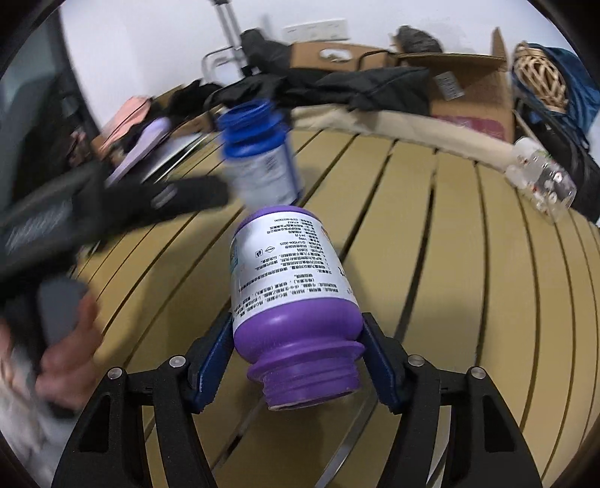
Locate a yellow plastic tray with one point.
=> No yellow plastic tray in view, so I can't say.
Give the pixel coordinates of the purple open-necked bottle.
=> (292,297)
